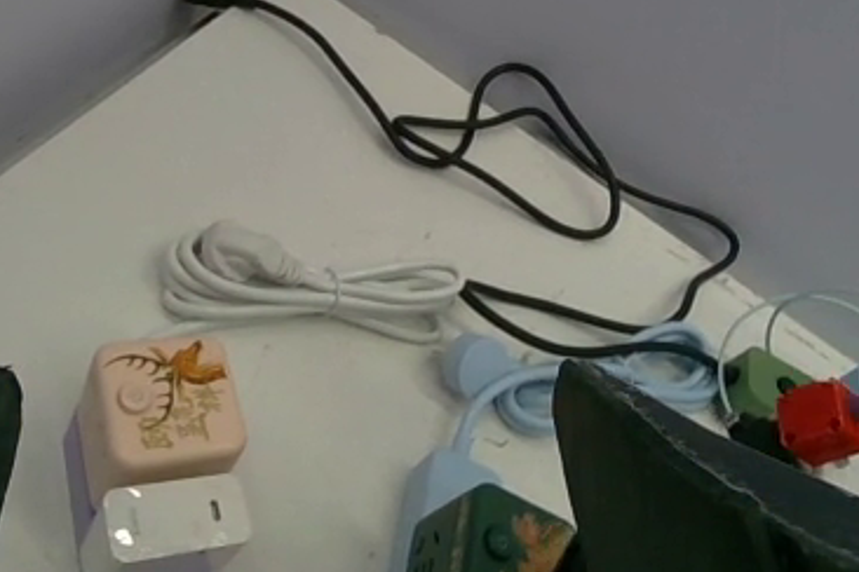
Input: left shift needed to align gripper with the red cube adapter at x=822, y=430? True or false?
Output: false
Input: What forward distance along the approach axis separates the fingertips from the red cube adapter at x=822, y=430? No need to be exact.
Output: 2 in
